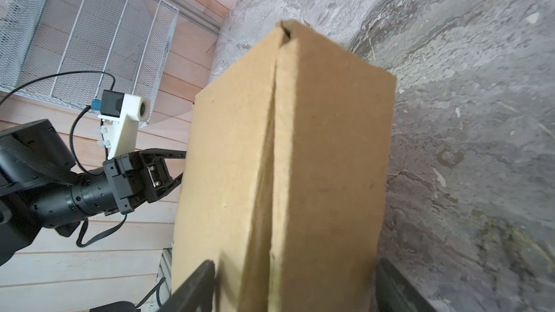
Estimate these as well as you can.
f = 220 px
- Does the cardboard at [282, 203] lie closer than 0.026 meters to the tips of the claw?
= no
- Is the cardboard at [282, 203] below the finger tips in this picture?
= no
